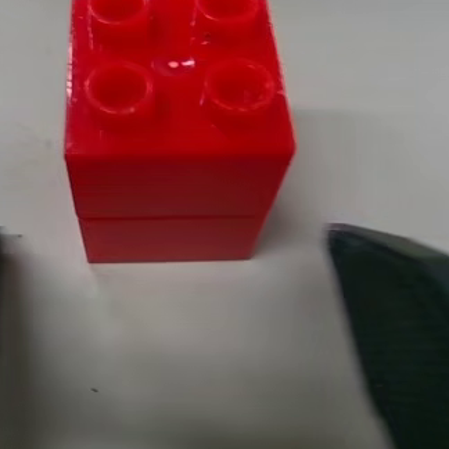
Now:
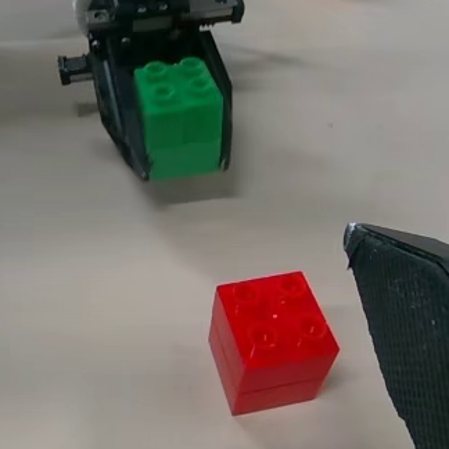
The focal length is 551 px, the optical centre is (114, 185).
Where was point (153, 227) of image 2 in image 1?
hidden
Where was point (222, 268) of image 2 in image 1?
hidden
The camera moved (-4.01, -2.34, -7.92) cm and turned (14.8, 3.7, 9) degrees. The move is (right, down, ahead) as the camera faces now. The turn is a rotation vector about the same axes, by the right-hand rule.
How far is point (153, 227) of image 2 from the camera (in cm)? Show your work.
Match in image 1: hidden, so can't triangulate
Estimated depth ≈ 23.9 cm
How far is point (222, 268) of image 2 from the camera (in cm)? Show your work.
Match in image 1: hidden, so can't triangulate
Estimated depth ≈ 22.3 cm
